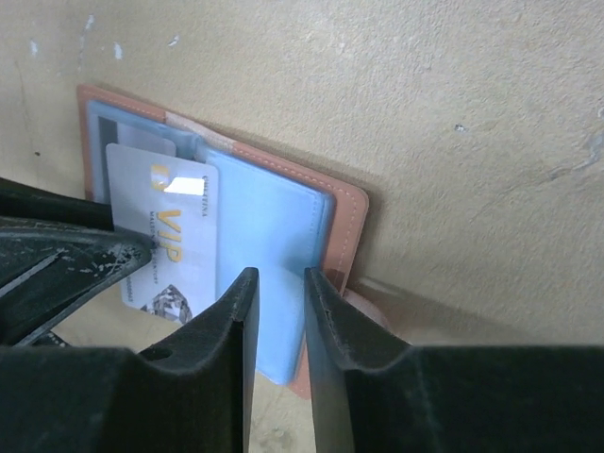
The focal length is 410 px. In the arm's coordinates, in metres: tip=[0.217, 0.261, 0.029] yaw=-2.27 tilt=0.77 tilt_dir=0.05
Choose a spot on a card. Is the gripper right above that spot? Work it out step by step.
Card: at (164, 186)
Spot straight below the gripper: (295, 265)
Gap right in the picture: about -0.060 m
Gap up in the picture: about 0.024 m
Picture right, in the arm's axes = (cos(yaw), sin(yaw)) = (cos(-2.27), sin(-2.27)) = (-0.644, -0.765)
Picture up, in the arm's axes = (-sin(yaw), cos(yaw)) = (0.765, -0.644)
Move = gap right * picture right + gap up * picture up = -0.060 * (-0.644, -0.765) + 0.024 * (0.765, -0.644) = (0.057, 0.030) m
New position = tip + move = (0.217, 0.261) + (0.057, 0.030) = (0.274, 0.291) m
Distance to move = sqrt(0.057^2 + 0.030^2) = 0.064 m
Lined up (within 0.02 m)? 0.064 >= 0.02, so no
